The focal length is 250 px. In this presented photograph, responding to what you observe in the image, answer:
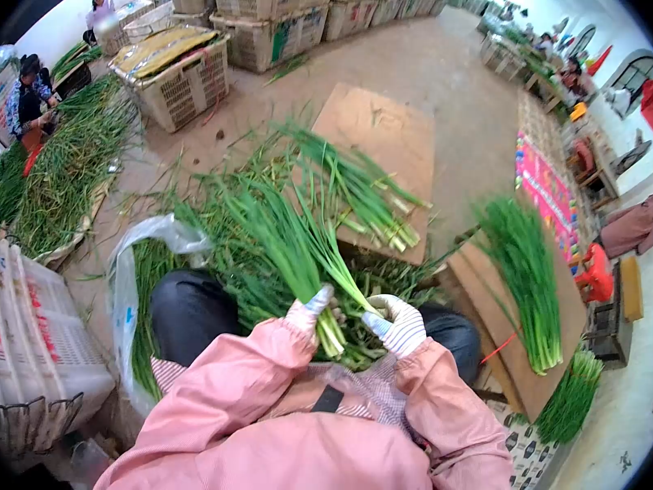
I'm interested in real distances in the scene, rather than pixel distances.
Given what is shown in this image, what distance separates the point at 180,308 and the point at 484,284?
61.1 centimetres

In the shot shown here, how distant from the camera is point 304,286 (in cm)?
40.7

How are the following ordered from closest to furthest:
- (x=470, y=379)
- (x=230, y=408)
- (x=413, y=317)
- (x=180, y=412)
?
(x=180, y=412), (x=230, y=408), (x=413, y=317), (x=470, y=379)

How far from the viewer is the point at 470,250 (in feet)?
1.681

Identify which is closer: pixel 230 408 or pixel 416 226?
pixel 230 408

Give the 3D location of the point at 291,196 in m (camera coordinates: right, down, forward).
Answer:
(-0.075, -0.102, 0.526)

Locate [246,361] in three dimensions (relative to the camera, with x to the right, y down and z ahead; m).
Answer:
(-0.112, 0.163, 0.312)

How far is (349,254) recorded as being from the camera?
1.968 feet

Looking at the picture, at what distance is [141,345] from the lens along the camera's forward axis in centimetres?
57.4

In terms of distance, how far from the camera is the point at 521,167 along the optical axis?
126.3cm

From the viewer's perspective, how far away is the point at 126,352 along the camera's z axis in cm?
46.5

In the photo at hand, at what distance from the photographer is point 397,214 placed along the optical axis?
53.9 centimetres

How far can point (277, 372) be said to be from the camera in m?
0.323

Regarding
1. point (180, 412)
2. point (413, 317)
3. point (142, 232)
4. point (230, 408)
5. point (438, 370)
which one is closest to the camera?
point (180, 412)

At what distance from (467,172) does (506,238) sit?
0.788m

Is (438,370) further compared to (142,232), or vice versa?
(142,232)

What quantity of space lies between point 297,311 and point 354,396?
17.4 centimetres

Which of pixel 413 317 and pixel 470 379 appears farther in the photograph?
pixel 470 379

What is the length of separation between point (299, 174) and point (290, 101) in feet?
2.579

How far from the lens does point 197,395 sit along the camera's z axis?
239mm

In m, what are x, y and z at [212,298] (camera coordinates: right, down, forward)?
(-0.192, 0.090, 0.385)

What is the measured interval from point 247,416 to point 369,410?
184mm

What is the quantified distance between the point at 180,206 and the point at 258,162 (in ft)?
1.183
